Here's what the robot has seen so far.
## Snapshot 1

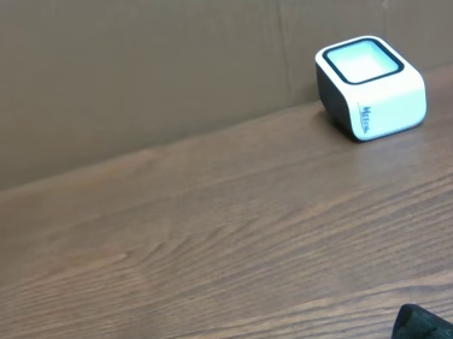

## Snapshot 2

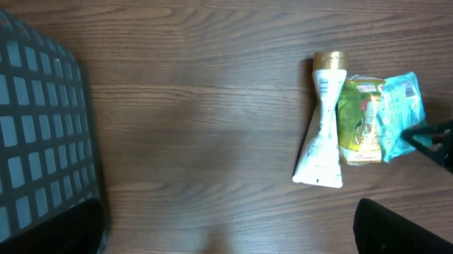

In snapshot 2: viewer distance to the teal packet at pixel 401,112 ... 37.2 centimeters
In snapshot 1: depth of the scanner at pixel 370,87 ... 47.6 centimeters
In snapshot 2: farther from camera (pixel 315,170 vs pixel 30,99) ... Pixel 315,170
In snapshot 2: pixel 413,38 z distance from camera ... 39.1 centimeters
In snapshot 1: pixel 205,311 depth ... 31.3 centimeters
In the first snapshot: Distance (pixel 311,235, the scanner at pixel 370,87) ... 20.8 centimeters
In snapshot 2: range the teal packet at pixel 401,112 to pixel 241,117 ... 25.1 centimeters
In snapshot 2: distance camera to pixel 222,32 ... 38.7 centimeters
